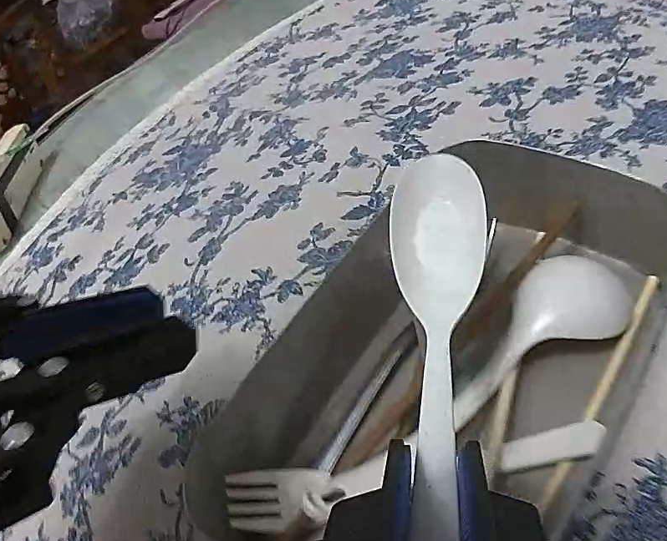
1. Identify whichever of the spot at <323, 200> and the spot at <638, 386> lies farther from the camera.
the spot at <323, 200>
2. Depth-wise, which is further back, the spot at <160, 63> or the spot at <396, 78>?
the spot at <160, 63>
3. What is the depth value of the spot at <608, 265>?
8.9 in
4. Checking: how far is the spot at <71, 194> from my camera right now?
19.2 in
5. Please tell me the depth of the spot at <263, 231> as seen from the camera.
13.0 in
